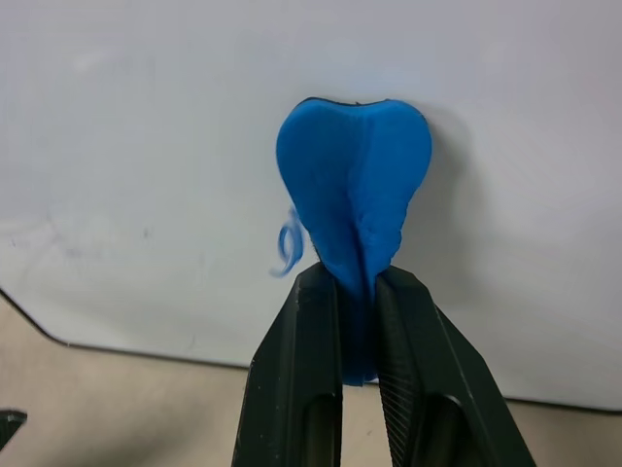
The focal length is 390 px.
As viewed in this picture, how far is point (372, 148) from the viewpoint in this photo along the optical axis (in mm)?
82

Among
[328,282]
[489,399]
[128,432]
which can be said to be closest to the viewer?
[489,399]

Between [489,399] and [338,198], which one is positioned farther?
[338,198]

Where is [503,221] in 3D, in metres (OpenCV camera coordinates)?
(0.053, -0.003, 0.101)

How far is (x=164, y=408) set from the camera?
192 millimetres

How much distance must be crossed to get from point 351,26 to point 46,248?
0.14 m

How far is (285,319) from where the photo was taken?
0.240ft

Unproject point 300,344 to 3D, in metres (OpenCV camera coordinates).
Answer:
(-0.001, 0.019, 0.066)

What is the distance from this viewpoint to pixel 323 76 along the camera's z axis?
0.289 feet

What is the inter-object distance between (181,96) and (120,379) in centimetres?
16.9

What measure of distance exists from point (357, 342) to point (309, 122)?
0.05 metres

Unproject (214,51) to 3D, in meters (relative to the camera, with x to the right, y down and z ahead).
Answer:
(-0.021, -0.041, 0.086)

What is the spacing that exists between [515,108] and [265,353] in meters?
0.07

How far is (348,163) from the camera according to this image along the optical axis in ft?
0.27

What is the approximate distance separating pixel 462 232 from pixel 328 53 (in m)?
0.06

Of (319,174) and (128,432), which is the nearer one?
(319,174)

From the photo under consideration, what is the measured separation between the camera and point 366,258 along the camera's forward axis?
85mm

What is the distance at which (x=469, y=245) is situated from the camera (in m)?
0.11

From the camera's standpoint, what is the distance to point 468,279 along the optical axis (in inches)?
4.56

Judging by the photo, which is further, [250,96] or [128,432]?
[128,432]

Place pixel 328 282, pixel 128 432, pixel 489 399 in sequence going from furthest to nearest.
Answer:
pixel 128 432 → pixel 328 282 → pixel 489 399

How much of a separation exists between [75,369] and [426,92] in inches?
8.72

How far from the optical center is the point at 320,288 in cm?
7.9
